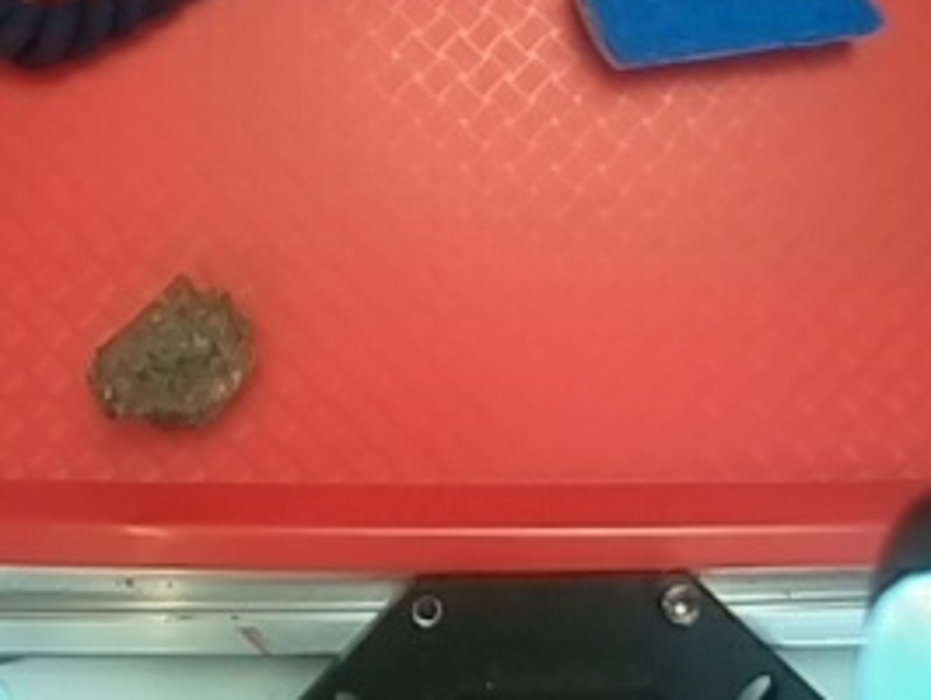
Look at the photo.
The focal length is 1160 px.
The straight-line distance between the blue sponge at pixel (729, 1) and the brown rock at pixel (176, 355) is 160 mm.
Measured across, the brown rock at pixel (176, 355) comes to 37 mm.
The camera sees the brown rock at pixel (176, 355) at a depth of 268 mm.
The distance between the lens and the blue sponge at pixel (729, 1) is 288 mm.
